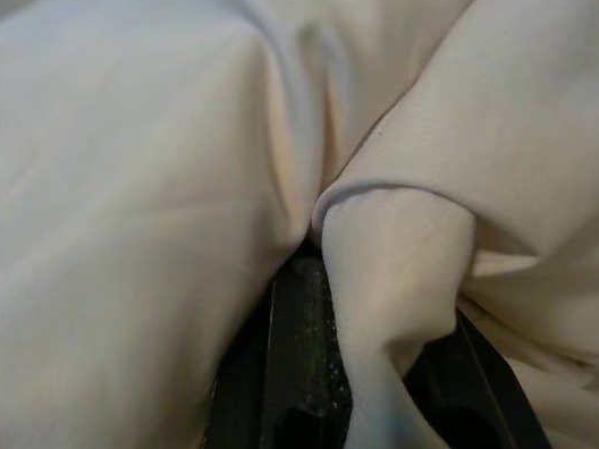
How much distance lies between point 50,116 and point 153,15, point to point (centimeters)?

2.8 centimeters

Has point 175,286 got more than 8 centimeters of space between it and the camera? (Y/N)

N

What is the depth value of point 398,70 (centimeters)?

8.2 centimeters

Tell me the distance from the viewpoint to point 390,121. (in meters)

0.076 meters

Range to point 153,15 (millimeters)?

90 millimeters

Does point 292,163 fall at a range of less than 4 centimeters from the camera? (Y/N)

N

